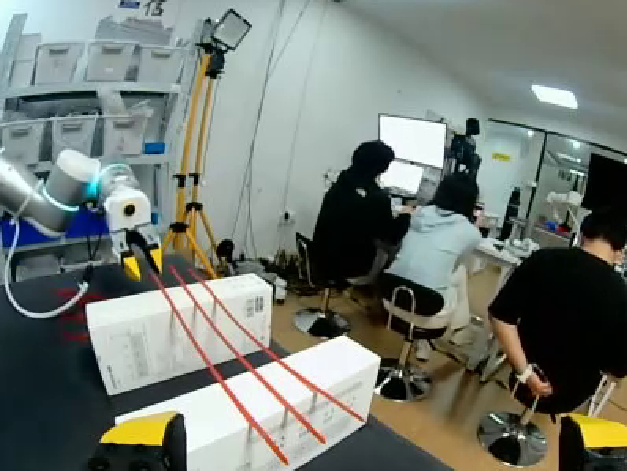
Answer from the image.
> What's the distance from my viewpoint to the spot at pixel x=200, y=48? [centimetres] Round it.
171cm.
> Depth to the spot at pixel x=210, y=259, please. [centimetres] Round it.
271cm.
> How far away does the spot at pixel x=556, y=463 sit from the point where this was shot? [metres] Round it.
0.95m.
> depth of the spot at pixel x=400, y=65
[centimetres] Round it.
361cm.
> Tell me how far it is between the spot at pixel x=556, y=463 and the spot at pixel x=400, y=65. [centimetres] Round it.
414cm.
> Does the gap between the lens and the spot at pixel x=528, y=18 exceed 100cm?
Yes.
